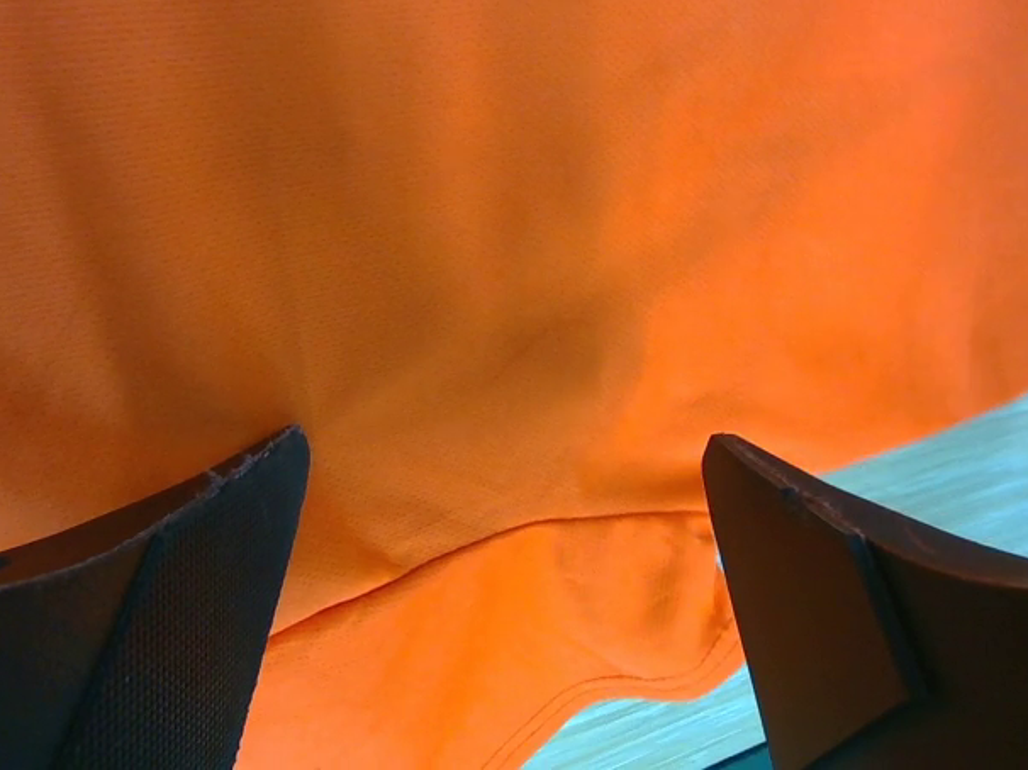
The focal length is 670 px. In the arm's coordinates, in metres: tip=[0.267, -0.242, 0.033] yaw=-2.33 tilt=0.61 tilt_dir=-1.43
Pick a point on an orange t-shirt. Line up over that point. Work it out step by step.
Orange t-shirt: pixel (518, 226)
Where the gripper would land: (478, 410)
Gap right in the picture ~ 0.010 m
Gap up in the picture ~ 0.045 m
Picture right, in the arm's axes = (cos(yaw), sin(yaw)) = (cos(-2.33), sin(-2.33)) = (-0.688, -0.725)
Picture up, in the arm's axes = (-sin(yaw), cos(yaw)) = (0.725, -0.688)
Move = gap right * picture right + gap up * picture up = 0.010 * (-0.688, -0.725) + 0.045 * (0.725, -0.688) = (0.026, -0.038) m
Goal = tip + move = (0.267, -0.242) + (0.026, -0.038) = (0.293, -0.280) m
Distance to move = sqrt(0.026**2 + (-0.038)**2) = 0.046 m
Lined up before moving (within 0.02 m)? 0.046 >= 0.02, so no
